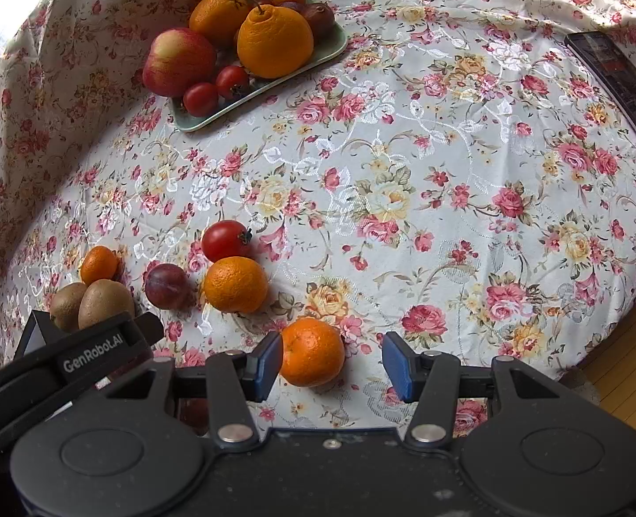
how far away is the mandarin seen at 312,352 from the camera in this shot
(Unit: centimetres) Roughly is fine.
18 centimetres
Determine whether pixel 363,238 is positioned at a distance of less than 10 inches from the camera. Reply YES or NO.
YES
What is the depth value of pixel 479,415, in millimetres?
175 millimetres
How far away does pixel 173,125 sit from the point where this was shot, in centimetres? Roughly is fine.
29 centimetres
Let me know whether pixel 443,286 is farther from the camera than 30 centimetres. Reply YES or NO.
NO
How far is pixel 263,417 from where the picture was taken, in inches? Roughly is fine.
8 inches
